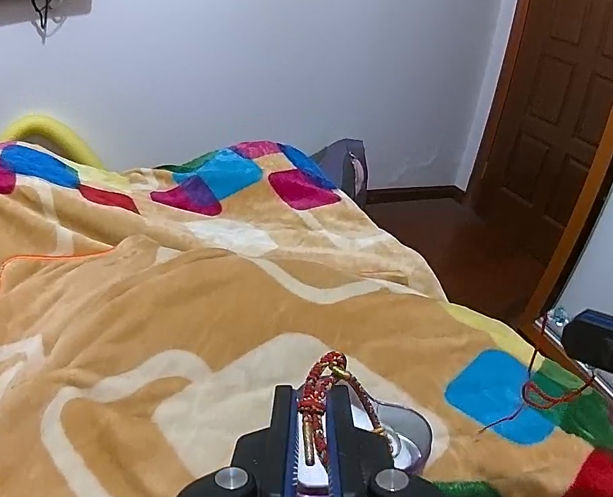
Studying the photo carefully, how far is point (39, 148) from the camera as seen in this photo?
2.012 feet

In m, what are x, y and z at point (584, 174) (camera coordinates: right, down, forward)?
(1.228, -0.367, 1.529)

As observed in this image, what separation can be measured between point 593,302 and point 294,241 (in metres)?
0.99

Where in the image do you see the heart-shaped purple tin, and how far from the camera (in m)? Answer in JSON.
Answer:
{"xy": [409, 439], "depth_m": 0.244}

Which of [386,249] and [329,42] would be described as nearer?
[386,249]

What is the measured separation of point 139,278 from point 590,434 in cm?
42.6

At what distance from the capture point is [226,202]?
733 mm

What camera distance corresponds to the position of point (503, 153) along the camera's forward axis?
76.81 inches

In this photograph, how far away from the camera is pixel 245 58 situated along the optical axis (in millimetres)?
1367

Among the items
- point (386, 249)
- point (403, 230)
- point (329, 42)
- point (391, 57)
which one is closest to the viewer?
point (386, 249)

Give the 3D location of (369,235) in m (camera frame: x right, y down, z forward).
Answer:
(0.107, -0.023, 0.702)

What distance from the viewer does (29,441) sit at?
0.712ft

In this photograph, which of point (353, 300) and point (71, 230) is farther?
point (71, 230)

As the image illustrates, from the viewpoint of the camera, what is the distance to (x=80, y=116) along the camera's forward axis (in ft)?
3.88

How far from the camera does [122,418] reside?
247 mm

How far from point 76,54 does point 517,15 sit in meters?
1.96

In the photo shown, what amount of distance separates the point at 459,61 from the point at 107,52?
1583 millimetres

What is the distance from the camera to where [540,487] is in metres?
0.22
